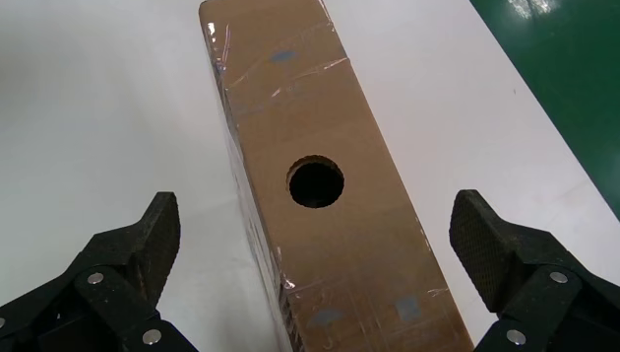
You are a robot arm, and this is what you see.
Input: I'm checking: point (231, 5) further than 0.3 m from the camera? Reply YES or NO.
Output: NO
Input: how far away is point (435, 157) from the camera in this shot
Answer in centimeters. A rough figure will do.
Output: Looks like 42 cm.
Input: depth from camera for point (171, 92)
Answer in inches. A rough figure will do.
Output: 17 in.
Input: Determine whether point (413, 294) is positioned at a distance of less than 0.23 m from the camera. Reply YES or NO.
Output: YES
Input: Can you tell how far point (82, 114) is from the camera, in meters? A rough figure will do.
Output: Close to 0.42 m.
